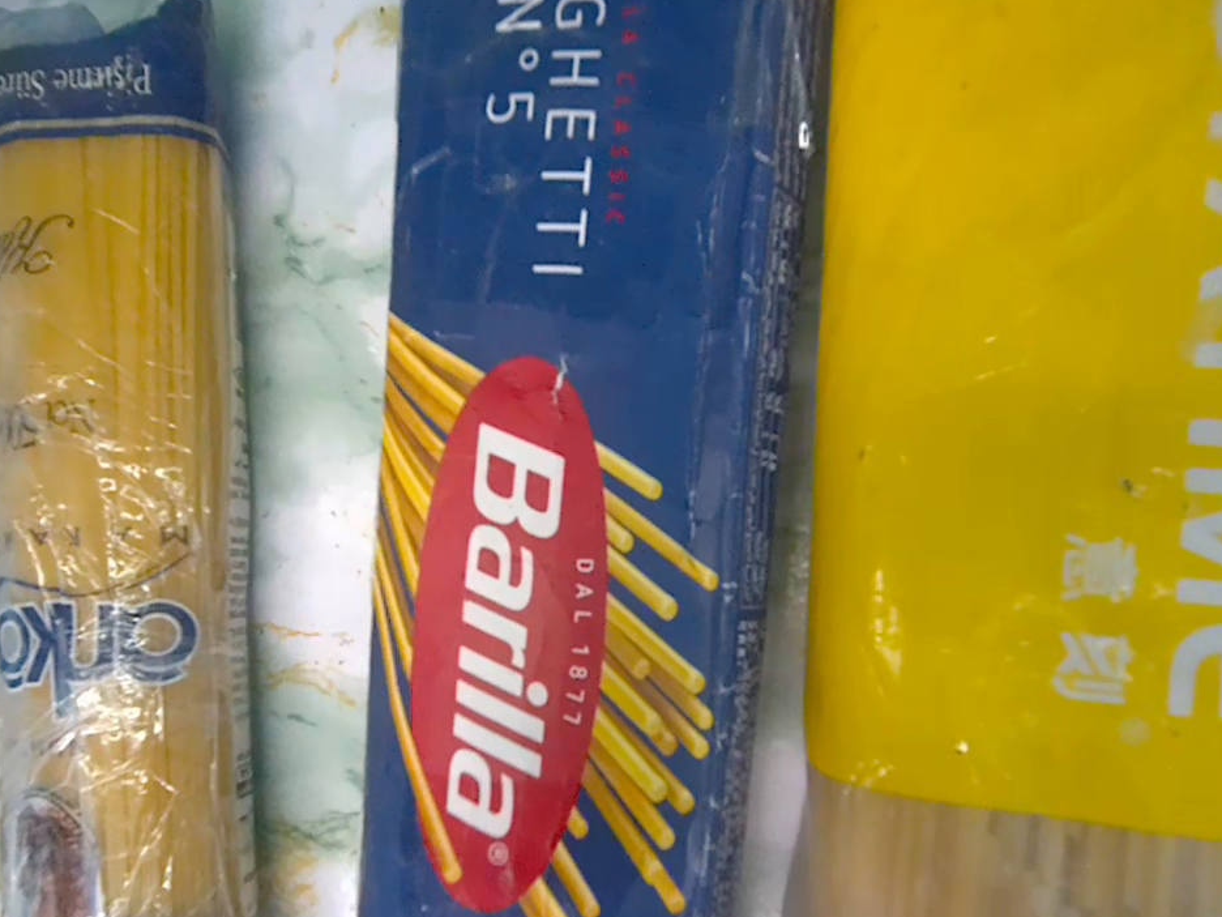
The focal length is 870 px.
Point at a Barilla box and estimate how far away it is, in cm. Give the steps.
Location: (556, 557)
Endpoints: (375, 569), (762, 589)
Apparent size = √((762 − 375)² + (589 − 569)²) = 388 px
Physical size ≈ 6.6 cm
Depth = focal length × physical size / apparent size = 870 × 6.6 / 388 = 14.8 cm
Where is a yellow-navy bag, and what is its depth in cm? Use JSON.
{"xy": [110, 557], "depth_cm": 18.4}
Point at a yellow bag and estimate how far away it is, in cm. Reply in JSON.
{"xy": [1085, 341], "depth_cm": 12.4}
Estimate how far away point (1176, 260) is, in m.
0.122
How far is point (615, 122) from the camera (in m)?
0.142
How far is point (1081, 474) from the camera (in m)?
0.124
